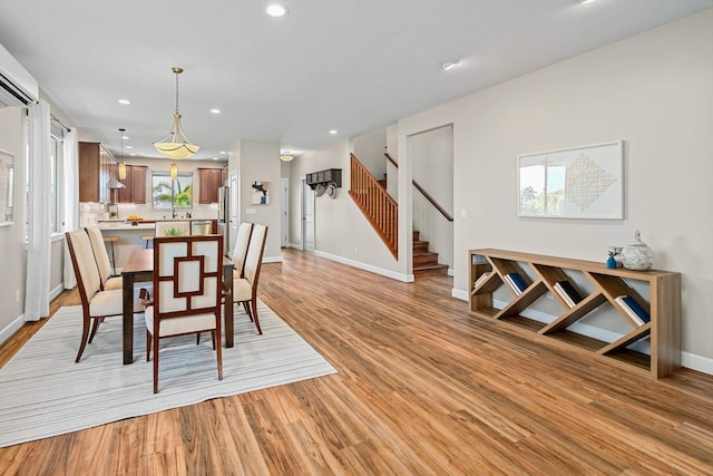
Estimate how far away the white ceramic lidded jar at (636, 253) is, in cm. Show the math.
Edges: (636, 230), (636, 270)
Actual size: about 31.5 cm
Size in pixels = 270 - 230 = 40 px
Focal length: about 380 px
Distance from the camera = focal length * actual size / size in pixels = 380 * 31.5 / 40 = 299.2 cm
